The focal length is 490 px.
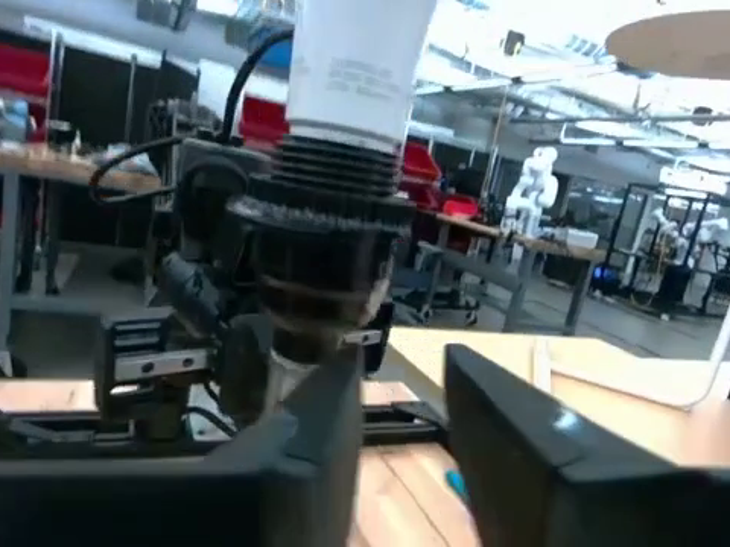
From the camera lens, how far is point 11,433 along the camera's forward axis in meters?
0.456

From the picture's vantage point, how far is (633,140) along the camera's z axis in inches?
212.54

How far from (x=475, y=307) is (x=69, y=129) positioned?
343.4 cm

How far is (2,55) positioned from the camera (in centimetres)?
332.6

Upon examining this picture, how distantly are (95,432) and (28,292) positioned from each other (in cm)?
205.3

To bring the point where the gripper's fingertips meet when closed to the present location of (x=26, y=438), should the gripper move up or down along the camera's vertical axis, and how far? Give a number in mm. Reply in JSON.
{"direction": "down", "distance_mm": 142}

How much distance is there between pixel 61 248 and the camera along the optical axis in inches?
115.79

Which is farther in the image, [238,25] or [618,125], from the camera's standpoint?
[618,125]

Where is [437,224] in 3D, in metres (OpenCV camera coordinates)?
(0.624, -0.427, 4.231)

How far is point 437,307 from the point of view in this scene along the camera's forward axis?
4.202 m

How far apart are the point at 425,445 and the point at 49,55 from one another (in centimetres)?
418.8

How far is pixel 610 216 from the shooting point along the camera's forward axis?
5687mm

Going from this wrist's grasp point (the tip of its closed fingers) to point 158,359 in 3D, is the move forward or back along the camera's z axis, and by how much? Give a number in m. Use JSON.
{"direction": "forward", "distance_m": 0.137}

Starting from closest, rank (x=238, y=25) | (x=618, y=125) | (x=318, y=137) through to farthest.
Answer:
(x=318, y=137) < (x=238, y=25) < (x=618, y=125)

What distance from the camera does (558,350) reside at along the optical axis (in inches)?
46.24

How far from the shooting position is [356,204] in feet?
0.411

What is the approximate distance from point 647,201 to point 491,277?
3322mm

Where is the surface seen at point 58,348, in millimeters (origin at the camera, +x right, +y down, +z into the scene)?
(-1491, 366, 2331)

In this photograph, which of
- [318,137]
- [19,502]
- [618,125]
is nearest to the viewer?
[19,502]

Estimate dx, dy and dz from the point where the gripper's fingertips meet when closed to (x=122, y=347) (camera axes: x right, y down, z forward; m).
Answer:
(-0.127, 0.017, 0.125)

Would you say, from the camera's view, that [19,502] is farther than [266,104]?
No

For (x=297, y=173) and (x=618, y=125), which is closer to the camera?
(x=297, y=173)

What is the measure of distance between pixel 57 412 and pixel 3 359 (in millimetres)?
1893

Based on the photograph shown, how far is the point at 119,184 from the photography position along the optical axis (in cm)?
204.0

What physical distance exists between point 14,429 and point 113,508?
55.0cm

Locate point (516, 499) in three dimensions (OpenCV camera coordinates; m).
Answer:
(0.021, 0.032, 0.069)

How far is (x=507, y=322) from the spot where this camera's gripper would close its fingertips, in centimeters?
347.5
